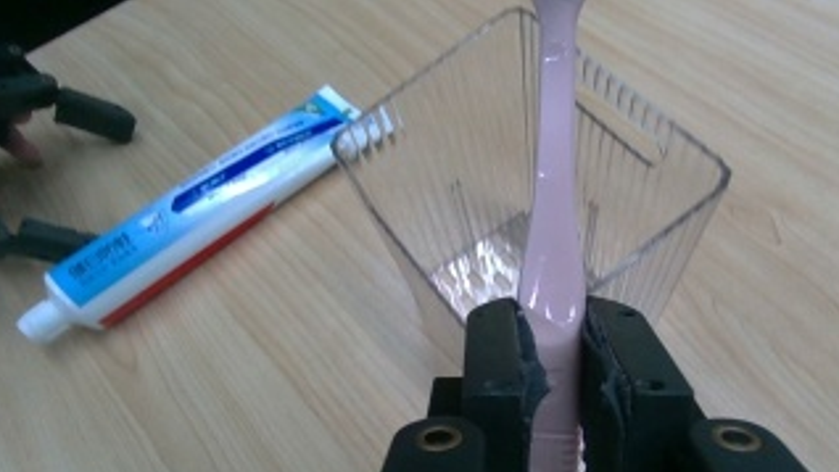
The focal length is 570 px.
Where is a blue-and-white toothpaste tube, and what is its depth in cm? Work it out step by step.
Pixel: (106, 280)
Opposite edges: (26, 333), (358, 112)
Apparent span = √((358 - 26)² + (333 - 112)²) = 399 px
True span ≈ 20.9 cm
Depth = focal length · true span / apparent span = 570 · 20.9 / 399 = 29.9 cm
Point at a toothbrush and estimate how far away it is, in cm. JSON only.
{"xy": [552, 278], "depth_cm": 9.4}
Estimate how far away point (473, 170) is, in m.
0.263
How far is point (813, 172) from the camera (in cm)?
30.8
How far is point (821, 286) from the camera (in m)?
0.277
